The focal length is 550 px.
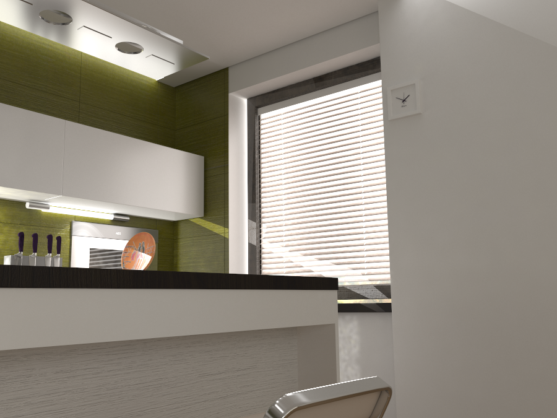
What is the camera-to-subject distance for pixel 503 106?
2.53 meters

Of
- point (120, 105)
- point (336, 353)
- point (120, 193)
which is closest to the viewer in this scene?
point (336, 353)

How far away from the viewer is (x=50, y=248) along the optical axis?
10.3 ft

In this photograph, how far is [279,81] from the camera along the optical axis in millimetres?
3663

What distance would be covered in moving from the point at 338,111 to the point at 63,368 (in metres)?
12.0

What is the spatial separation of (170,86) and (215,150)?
2.35ft

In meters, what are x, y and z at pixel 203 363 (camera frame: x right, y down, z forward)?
(-0.27, 0.56, 2.00)

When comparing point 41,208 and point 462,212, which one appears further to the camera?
point 41,208

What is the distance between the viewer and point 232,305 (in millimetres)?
1863

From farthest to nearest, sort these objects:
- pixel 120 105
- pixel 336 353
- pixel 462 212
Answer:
pixel 120 105, pixel 462 212, pixel 336 353

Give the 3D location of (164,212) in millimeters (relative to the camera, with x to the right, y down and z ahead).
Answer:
(-754, 25, 3665)

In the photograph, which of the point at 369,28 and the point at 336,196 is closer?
the point at 369,28

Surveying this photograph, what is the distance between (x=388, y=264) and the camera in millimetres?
3149

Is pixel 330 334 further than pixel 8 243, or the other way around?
pixel 8 243

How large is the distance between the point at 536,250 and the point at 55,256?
253 cm

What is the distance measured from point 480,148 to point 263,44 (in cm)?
162

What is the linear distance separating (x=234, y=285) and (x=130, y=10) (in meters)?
1.97

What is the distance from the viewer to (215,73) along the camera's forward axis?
3.98m

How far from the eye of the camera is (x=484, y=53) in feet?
8.59

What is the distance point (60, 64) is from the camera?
351 cm

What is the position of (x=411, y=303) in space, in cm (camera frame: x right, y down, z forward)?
(66, 47, 270)

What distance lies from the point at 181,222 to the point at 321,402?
303 centimetres

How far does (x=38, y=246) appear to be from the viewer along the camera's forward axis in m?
3.25
